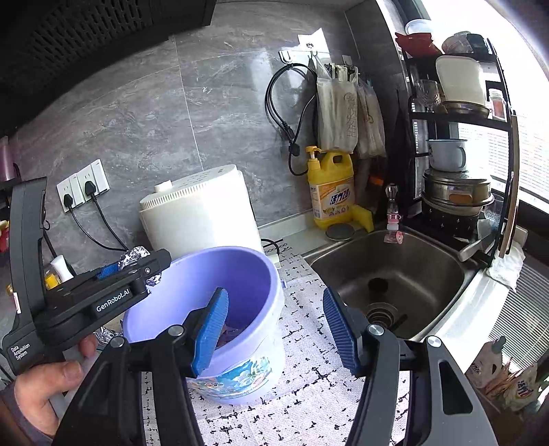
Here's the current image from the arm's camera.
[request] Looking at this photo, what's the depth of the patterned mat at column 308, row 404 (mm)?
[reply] 210 mm
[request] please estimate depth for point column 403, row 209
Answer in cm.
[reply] 53.9 cm
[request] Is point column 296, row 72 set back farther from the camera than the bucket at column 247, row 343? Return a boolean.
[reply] true
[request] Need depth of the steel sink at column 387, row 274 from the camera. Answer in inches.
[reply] 21.7 in
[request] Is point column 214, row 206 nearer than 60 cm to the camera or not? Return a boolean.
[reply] true
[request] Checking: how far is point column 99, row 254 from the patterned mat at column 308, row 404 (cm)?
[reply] 62.8 cm
